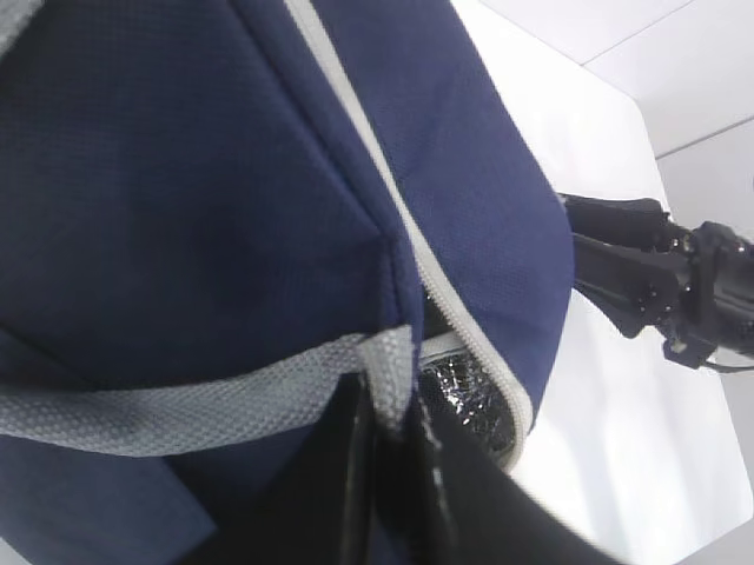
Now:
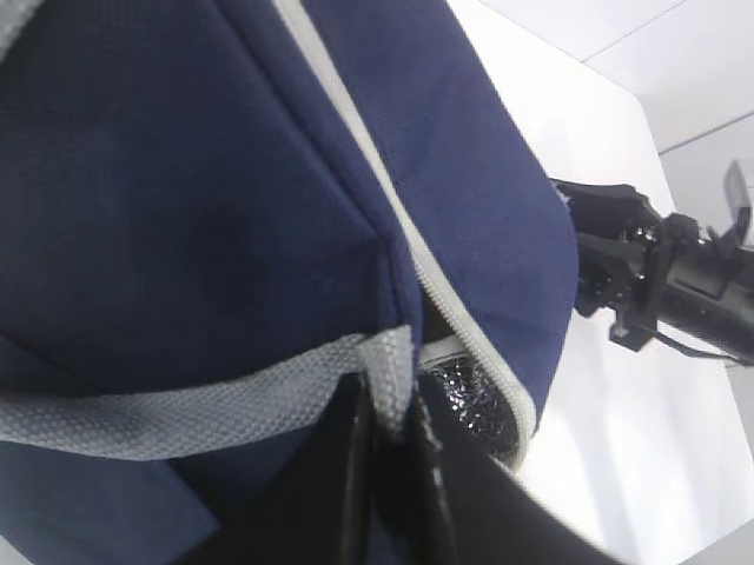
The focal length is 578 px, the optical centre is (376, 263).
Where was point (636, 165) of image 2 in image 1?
[636, 171]
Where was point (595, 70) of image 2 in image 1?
[594, 73]
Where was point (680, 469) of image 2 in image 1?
[675, 472]
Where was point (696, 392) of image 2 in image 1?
[692, 396]
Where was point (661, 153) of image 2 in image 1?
[658, 157]
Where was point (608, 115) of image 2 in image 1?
[607, 119]
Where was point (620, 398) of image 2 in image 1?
[616, 401]
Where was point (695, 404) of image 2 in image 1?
[691, 408]
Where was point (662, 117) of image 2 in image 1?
[661, 121]
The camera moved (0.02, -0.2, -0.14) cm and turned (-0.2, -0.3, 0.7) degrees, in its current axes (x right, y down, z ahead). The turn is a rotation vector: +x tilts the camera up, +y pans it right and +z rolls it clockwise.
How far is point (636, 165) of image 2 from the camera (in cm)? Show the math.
Same point in image 1: (636, 171)
Lens distortion: small
Without the rotation = (636, 171) rotated by (0.2, 0.3, -0.7) degrees = (639, 166)
Disparity in x = 639 - 636 = 3 px, too small to triangulate
Depth by eye ≈ 81.2 cm
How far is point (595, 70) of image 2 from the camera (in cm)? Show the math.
Same point in image 1: (594, 73)
Lens distortion: small
Without the rotation = (594, 73) rotated by (0.2, 0.3, -0.7) degrees = (595, 68)
Disparity in y = 68 - 70 = -2 px, too small to triangulate
Depth by eye ≈ 79.0 cm
